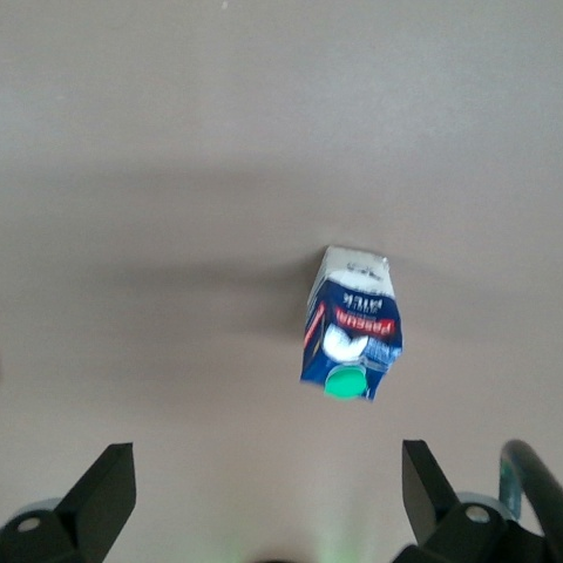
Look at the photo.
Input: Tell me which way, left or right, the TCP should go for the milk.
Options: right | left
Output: right
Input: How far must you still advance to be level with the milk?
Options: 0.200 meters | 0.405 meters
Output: 0.200 meters
